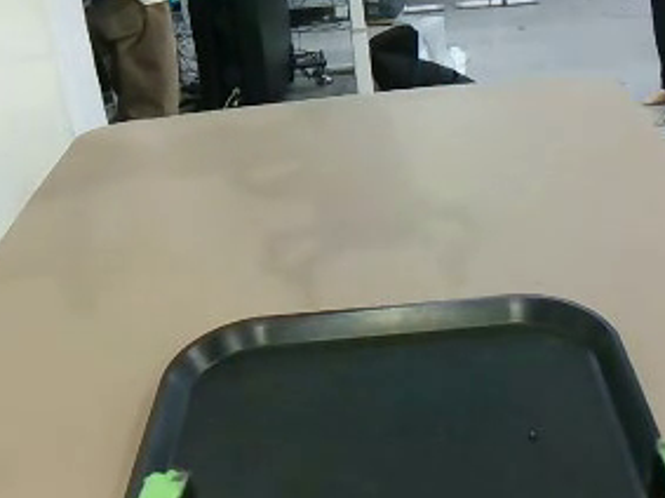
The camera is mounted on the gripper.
[INFO] lens-to-point <590, 106> distance: 79.3 cm.
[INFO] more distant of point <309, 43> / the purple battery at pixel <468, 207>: No purple battery visible.
[INFO] the black tray at pixel <381, 320> camera distance: 50.7 cm.
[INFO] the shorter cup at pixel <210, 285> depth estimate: Not in the image.
